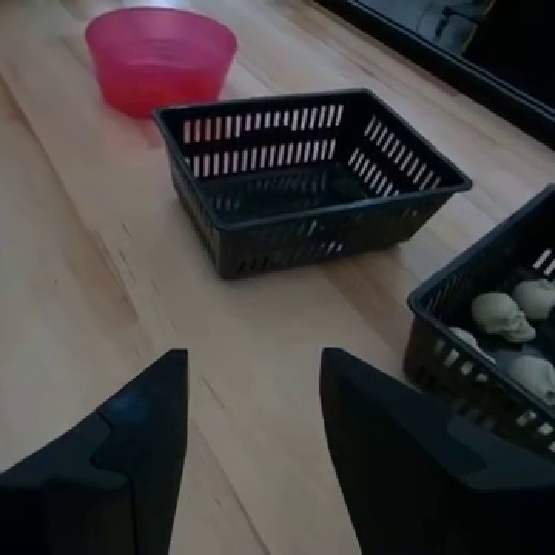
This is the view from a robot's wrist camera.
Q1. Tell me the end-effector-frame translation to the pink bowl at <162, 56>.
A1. left by 4.9 centimetres, up by 8.4 centimetres and forward by 38.2 centimetres

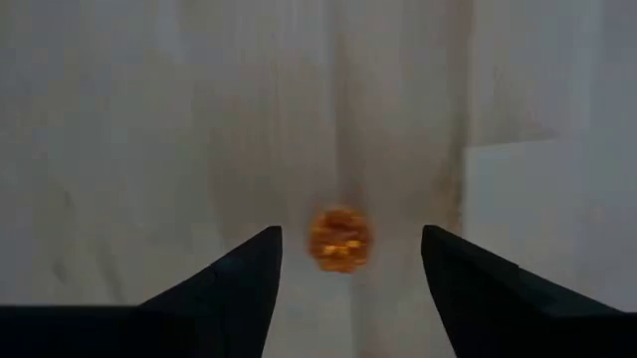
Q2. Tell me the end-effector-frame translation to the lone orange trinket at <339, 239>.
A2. left by 0.4 centimetres, down by 0.4 centimetres and forward by 0.4 centimetres

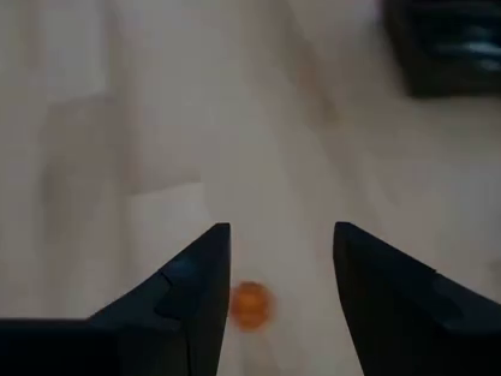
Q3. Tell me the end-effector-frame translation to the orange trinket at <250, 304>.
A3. left by 0.7 centimetres, down by 7.7 centimetres and forward by 6.4 centimetres

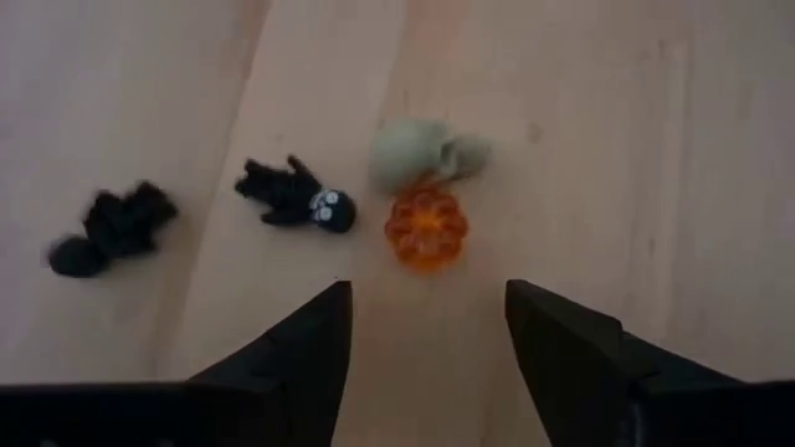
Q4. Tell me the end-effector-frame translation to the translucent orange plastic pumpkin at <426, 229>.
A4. left by 0.3 centimetres, up by 1.5 centimetres and forward by 1.2 centimetres

